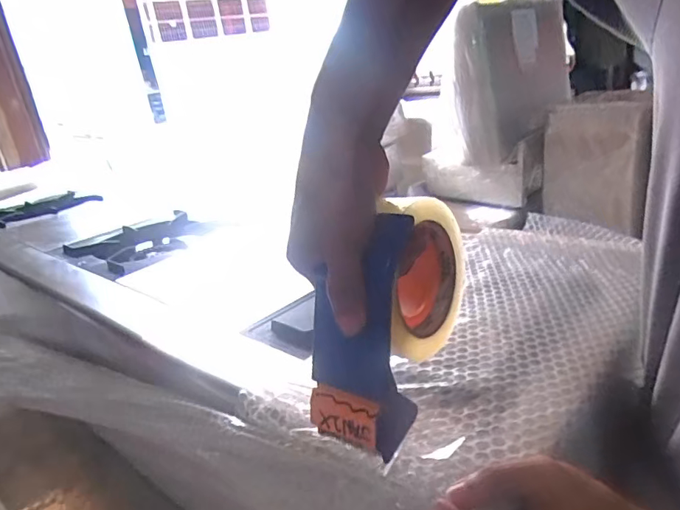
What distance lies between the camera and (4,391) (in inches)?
31.10

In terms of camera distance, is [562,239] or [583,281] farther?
[562,239]

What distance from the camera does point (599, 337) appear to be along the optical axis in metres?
0.46

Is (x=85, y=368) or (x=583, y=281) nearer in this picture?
(x=583, y=281)

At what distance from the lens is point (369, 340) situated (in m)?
0.32

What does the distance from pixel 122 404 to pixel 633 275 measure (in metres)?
0.60

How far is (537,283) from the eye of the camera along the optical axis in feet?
1.82

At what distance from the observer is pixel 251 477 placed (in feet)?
1.43

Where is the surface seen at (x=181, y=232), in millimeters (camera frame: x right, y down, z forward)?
(-339, -48, 1062)

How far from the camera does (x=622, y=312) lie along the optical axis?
1.621 ft

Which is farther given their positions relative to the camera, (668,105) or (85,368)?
(85,368)

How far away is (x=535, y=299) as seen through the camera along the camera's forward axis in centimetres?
51.7

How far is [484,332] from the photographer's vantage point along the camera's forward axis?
470 millimetres

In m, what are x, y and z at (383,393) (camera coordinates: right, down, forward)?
(0.029, 0.091, 0.324)

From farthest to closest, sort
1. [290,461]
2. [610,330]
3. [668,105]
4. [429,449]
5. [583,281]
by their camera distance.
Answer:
[583,281] > [610,330] > [290,461] > [429,449] > [668,105]

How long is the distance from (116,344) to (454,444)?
463 millimetres

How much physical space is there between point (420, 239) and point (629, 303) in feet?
1.01

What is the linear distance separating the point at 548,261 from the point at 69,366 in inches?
26.32

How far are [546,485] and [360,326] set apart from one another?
0.15m

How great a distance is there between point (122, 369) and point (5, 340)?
49.1cm

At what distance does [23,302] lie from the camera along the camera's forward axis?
1.26 metres

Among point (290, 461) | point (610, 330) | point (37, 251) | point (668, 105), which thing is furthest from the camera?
point (37, 251)

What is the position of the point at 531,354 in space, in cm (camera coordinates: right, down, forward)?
(16.8, 8.7, 43.6)
